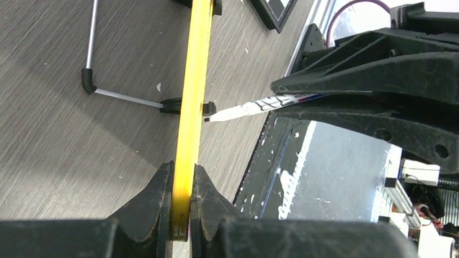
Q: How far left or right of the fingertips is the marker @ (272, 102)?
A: Right 6.7 cm
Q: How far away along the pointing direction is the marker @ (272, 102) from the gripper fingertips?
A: 8.0 cm
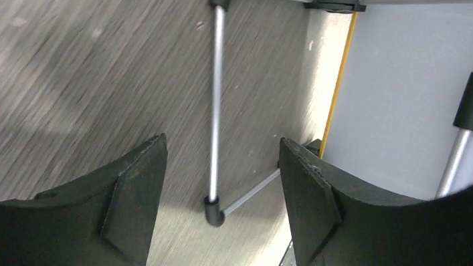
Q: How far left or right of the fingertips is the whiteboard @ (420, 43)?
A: Right 12.4 cm
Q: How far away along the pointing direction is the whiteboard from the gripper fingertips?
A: 6.3 cm
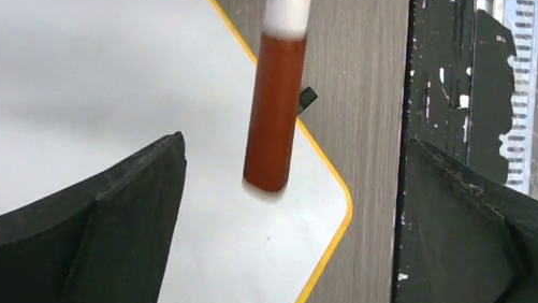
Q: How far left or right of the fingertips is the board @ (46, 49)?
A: Left 14.6 cm
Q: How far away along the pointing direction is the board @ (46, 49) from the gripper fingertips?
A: 10.9 cm
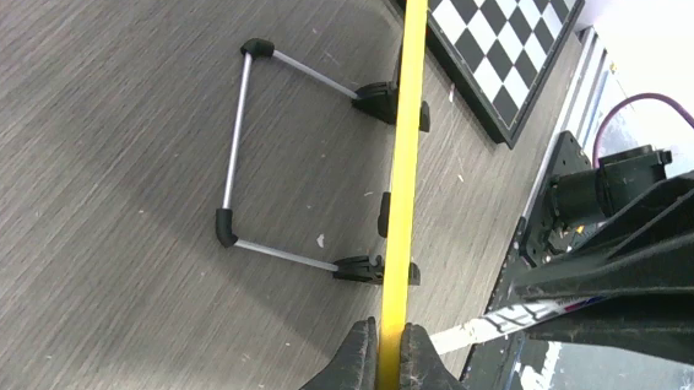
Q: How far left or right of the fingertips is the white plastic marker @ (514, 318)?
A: Right 5.0 cm
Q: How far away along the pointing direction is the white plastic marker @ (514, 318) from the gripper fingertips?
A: 3.7 cm
